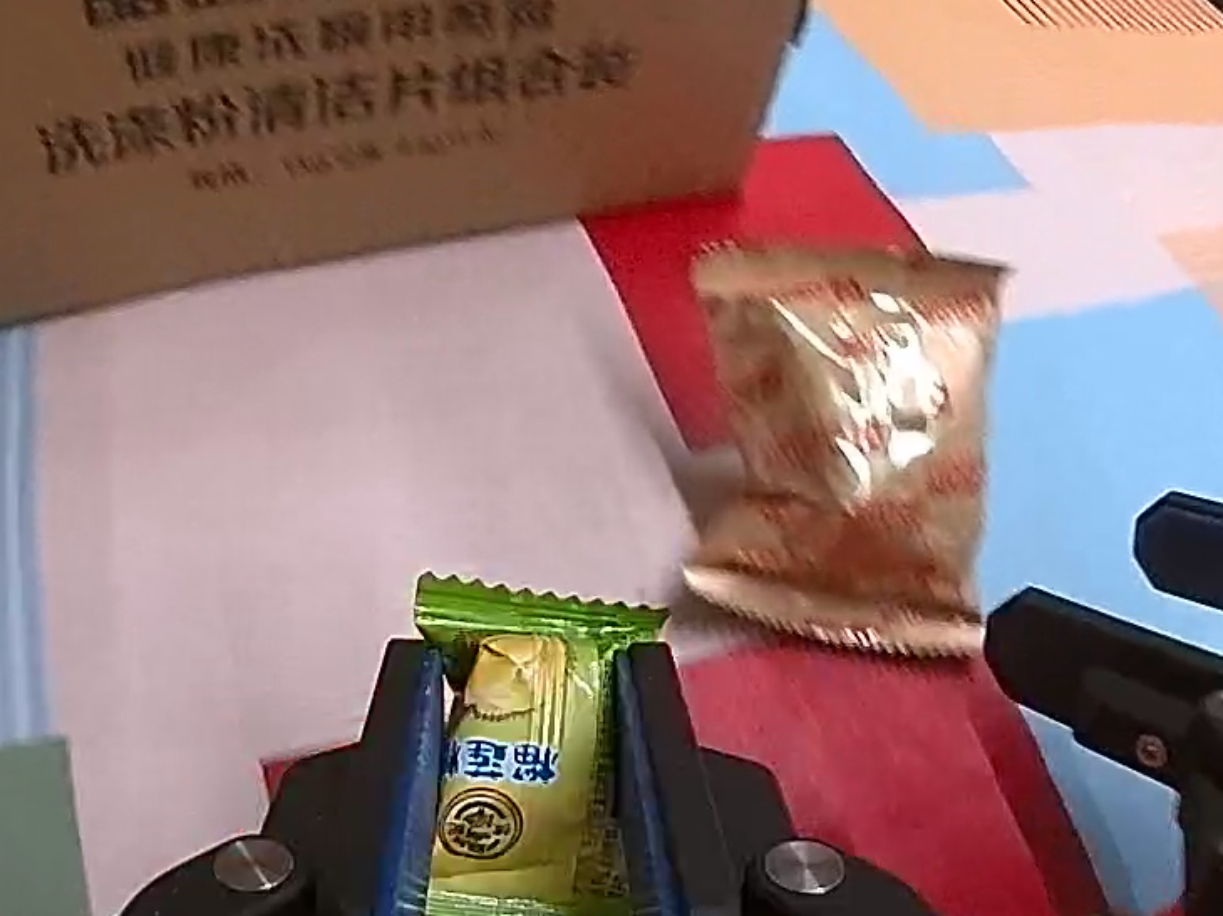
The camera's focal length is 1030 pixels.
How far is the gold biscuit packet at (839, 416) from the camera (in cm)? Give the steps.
Actual size ≈ 8.0 cm
Opposite edges: (825, 639), (851, 250)
Size in pixels = √((851 - 825)² + (639 - 250)²) = 390 px
Distance = focal length × actual size / size in pixels = 1030 × 8.0 / 390 = 21.1 cm
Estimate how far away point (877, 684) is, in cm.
19.9
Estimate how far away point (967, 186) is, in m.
0.30
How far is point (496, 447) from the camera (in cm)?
22.8
